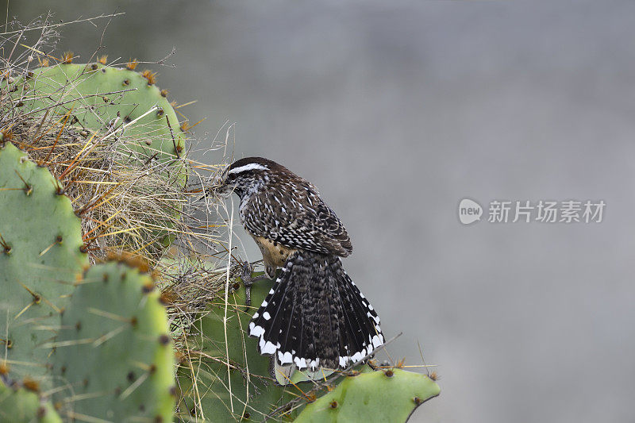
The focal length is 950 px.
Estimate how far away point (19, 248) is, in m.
0.542
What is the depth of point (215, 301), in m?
0.678
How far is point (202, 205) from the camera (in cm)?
73.8
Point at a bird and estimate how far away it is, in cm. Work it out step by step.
Location: (305, 274)
Endpoints: (257, 157), (340, 368)
Apparent size = √((340 - 257)² + (368 - 157)²) = 227 px
Actual size ≈ 16.7 cm
Distance = focal length · actual size / apparent size = 950 · 16.7 / 227 = 69.9 cm
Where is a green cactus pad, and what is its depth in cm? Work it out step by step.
Location: (114, 120)
Endpoints: (40, 67), (186, 177)
Apparent size = √((186 - 40)² + (177 - 67)²) = 183 px
Actual size ≈ 14.2 cm
Distance = focal length · actual size / apparent size = 950 · 14.2 / 183 = 73.7 cm
